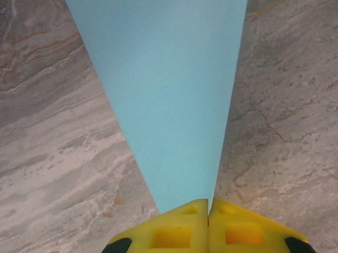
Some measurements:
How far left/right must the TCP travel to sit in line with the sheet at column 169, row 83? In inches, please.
0.6 inches to the left

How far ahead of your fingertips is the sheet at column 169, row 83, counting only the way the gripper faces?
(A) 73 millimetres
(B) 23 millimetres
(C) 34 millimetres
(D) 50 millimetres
(C)

